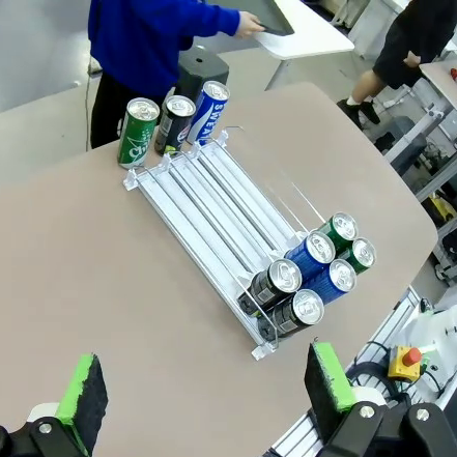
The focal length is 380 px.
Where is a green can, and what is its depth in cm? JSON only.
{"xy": [141, 116], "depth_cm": 56.0}
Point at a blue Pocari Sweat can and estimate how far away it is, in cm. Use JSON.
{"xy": [337, 280], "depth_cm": 51.1}
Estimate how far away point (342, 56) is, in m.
2.921
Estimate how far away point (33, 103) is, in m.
1.798
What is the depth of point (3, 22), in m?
2.049
